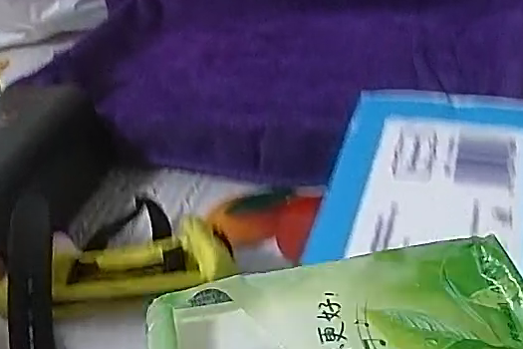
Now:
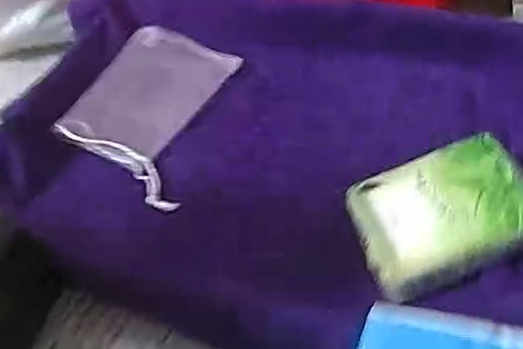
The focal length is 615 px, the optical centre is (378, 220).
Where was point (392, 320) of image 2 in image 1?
[375, 98]
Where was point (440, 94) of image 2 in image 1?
[402, 30]
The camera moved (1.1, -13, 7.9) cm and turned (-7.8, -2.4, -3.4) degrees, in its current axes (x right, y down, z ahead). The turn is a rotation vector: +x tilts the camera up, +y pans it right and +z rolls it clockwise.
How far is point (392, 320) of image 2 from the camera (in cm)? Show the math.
In image 1: (375, 98)
Lens distortion: small
With the camera's turn undone = (375, 98) rotated by (7.8, 2.4, 3.4) degrees = (411, 9)
Shift in y = 9 − 320 = -311 px
Pixels from centre = 9 − 220 = -211 px
Depth = (focal length × move down − pixels from centre × move ahead) / shift = (615 × (-13) − (-211) × 7.9) / (-311) = (-7995 − (-1666.9)) / (-311) = -6328.1 / (-311) = 20.3 cm
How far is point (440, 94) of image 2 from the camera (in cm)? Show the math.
In image 1: (402, 30)
Lens distortion: too large to triangulate
Estimated depth ≈ 34.9 cm
